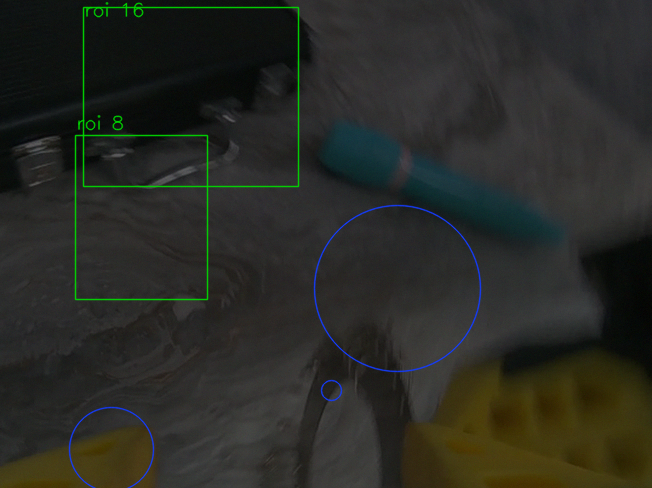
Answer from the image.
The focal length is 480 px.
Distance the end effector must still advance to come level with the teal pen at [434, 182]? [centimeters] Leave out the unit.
32.5
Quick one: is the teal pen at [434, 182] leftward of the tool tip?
no
